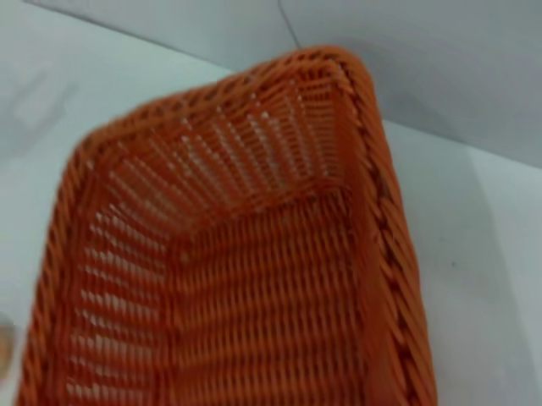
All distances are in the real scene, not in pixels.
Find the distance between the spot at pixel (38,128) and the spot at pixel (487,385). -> Looks like 459 mm.
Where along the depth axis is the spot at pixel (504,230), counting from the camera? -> Around 308 mm.
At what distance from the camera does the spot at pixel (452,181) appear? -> Looks like 334 mm.
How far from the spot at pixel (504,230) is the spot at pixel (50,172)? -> Around 387 mm.
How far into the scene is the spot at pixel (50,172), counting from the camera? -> Close to 478 mm.
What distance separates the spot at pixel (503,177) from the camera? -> 322 mm from the camera.
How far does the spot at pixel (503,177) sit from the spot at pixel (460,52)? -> Approximately 99 mm.
